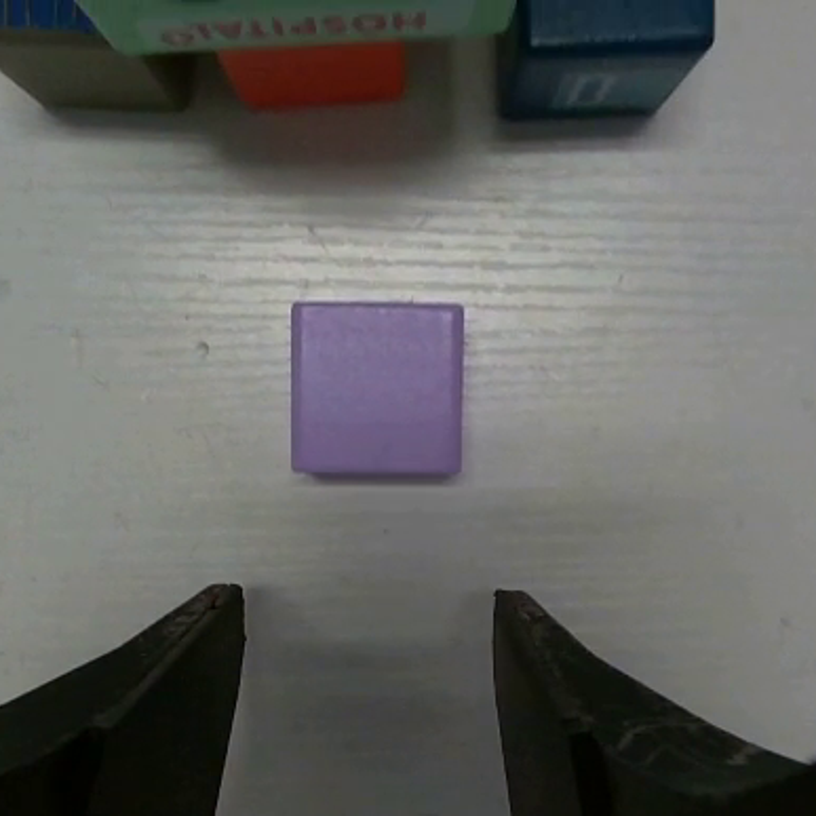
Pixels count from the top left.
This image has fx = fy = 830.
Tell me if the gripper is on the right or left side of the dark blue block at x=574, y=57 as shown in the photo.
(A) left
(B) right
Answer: A
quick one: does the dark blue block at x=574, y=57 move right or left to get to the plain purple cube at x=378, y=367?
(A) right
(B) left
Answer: B
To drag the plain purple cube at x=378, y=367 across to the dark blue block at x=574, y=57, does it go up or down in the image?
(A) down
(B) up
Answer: B
